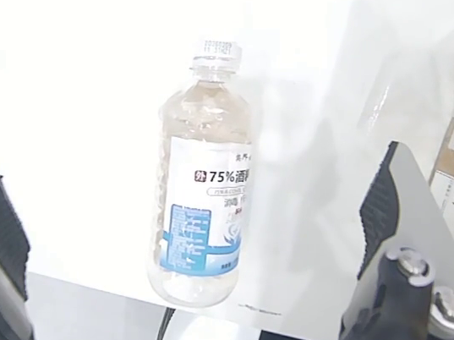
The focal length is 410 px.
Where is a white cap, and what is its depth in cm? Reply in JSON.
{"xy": [211, 52], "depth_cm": 26.1}
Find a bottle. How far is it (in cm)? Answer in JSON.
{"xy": [204, 170], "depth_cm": 25.4}
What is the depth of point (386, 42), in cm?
29.3
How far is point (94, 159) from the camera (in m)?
0.326
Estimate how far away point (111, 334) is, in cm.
98.8
